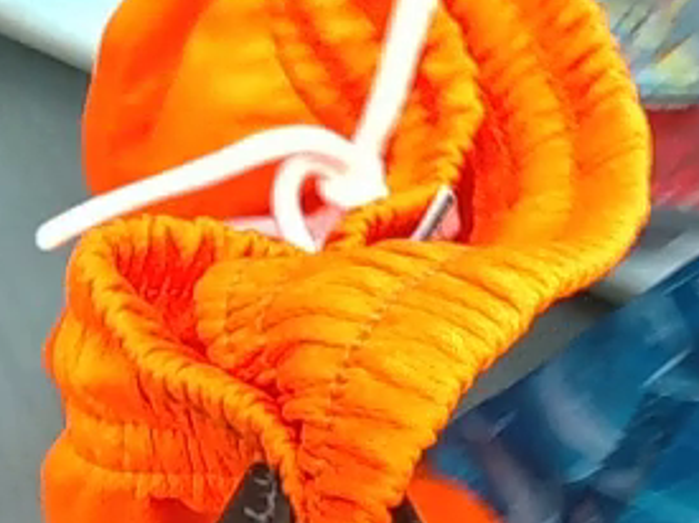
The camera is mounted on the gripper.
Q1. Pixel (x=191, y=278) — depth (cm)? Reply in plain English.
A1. The estimated depth of pixel (x=191, y=278) from the camera is 16.7 cm.

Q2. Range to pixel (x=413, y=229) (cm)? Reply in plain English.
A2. The camera sees pixel (x=413, y=229) at a depth of 19.3 cm.

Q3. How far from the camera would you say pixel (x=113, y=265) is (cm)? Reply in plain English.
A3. The range from the camera to pixel (x=113, y=265) is 16.0 cm.

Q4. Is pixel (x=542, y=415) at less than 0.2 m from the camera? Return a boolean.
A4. false

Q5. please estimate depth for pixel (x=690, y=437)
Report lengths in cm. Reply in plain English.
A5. Along the camera's viewing axis, pixel (x=690, y=437) is 36.1 cm out.

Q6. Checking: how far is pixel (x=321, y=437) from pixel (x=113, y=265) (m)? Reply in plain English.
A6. The straight-line distance between pixel (x=321, y=437) and pixel (x=113, y=265) is 0.057 m.

